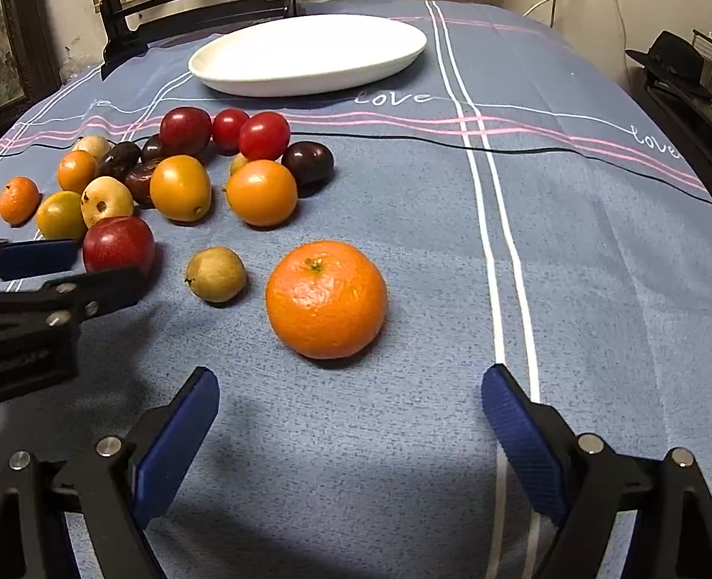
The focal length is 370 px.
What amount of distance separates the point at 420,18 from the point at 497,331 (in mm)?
497

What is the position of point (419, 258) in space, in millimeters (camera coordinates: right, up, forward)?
(31, 15, 173)

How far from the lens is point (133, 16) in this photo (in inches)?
36.08

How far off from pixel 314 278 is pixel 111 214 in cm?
15.0

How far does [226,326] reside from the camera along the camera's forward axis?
153 millimetres

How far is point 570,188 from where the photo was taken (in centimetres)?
19.3

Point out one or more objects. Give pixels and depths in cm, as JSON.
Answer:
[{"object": "dark wooden chair", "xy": [120, 20], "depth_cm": 42.3}, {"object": "large mandarin", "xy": [326, 299], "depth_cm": 12.3}, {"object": "small brown fruit", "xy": [216, 274], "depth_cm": 14.9}, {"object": "red apple", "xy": [120, 246], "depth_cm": 14.6}, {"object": "white oval plate", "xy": [307, 53], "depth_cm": 35.9}]

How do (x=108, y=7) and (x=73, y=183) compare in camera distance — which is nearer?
(x=73, y=183)

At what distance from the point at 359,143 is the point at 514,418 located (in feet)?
0.65

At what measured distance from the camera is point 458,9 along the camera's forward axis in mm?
466

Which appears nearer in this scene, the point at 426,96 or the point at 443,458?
the point at 443,458

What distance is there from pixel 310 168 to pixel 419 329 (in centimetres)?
10.8

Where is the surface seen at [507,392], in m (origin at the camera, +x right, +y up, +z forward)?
(0.044, -0.030, 0.096)

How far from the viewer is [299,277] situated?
12.7cm

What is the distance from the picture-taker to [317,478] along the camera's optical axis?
0.12m

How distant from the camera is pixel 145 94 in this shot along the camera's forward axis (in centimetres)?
33.7

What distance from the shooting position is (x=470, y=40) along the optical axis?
0.36 meters

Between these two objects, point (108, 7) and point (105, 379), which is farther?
point (108, 7)
